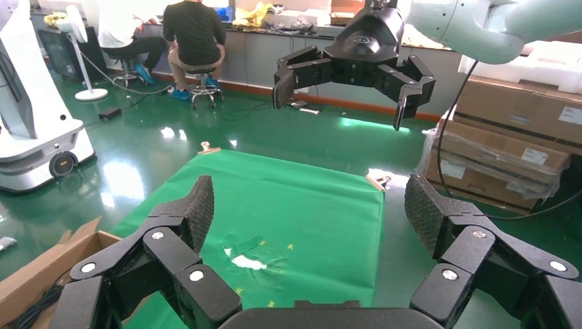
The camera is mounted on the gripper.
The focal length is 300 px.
Input: If you measured from the camera, would the point at column 261, row 122 or the point at column 18, row 72 be closer? Tell me briefly.
Output: That's the point at column 18, row 72.
Input: Tell me if the point at column 414, row 145 is beyond 4 meters from the camera. Write 1 for yes and 0 for no.
Output: 0
Input: Depth estimate for the point at column 68, row 194, please. [m] Tell me briefly.
Output: Around 2.01 meters.
Input: Is the point at column 231, row 61 at less than 6 meters from the camera? Write 1 for yes and 0 for no.
Output: 1
Input: For this image, determine the depth of the point at column 116, row 153. [m] Tell me briefly.
Output: Depth: 2.47 meters.
Input: How far apart are the point at column 138, row 56 and the point at column 68, row 194 in real space, point to point (m)? Tell me briefly.
Output: approx 2.61 meters
Input: From this vantage point, how far off is the point at column 138, row 56 (m)? Tell me briefly.
Output: That's 3.95 meters.
